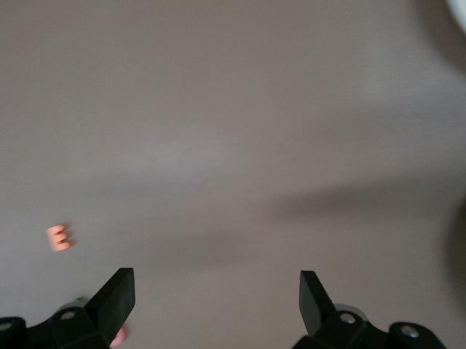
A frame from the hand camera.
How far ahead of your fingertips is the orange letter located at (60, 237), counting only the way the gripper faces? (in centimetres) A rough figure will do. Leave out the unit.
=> 19
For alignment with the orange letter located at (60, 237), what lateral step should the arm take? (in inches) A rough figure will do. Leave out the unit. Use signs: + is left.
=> +8
